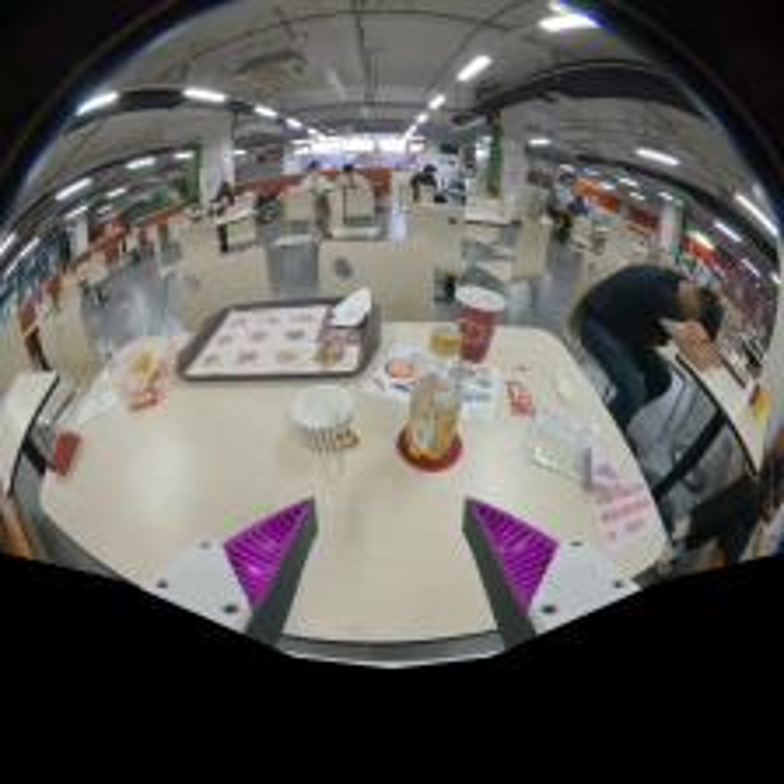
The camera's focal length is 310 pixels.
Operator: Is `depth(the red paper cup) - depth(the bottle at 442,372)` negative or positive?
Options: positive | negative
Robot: positive
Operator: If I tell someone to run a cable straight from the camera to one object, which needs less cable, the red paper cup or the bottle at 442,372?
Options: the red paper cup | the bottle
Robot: the bottle
